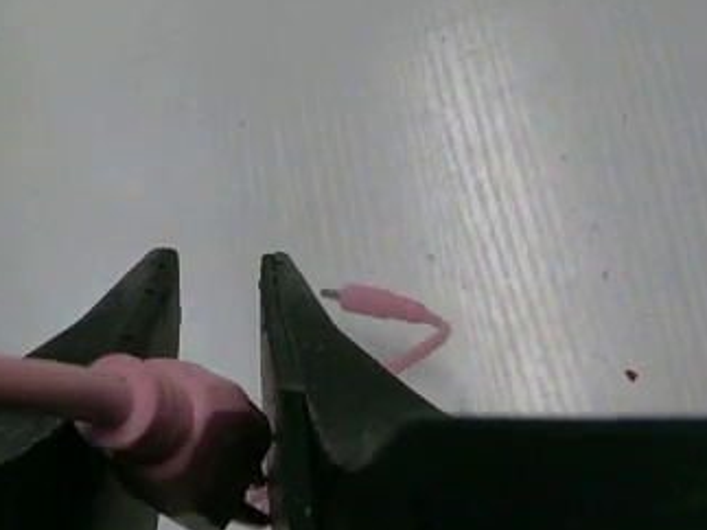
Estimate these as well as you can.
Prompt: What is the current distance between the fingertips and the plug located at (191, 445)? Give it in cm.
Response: Roughly 6.3 cm.

